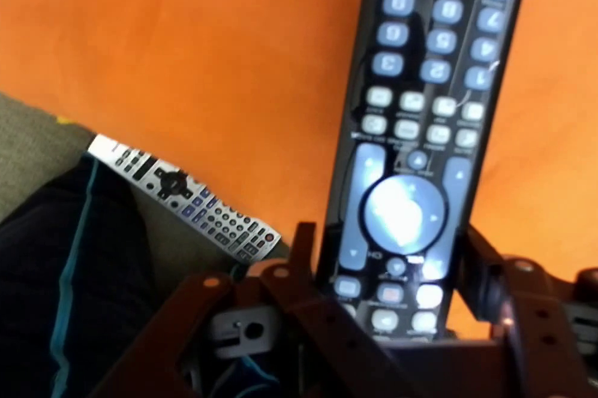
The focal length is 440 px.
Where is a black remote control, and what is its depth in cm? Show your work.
Position in the image: (409, 148)
Edges: (340, 130), (482, 161)
Size in the image = sqrt((482 - 340)**2 + (161 - 130)**2) = 145 px
True size ~ 4.5 cm
Distance = focal length * true size / size in the image = 440 * 4.5 / 145 = 13.7 cm
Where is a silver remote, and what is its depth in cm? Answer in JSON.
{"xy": [185, 199], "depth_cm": 39.8}
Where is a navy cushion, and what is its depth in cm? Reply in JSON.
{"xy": [29, 256], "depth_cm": 30.6}
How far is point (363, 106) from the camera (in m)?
0.129
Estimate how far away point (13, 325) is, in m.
0.260
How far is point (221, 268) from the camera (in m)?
0.437
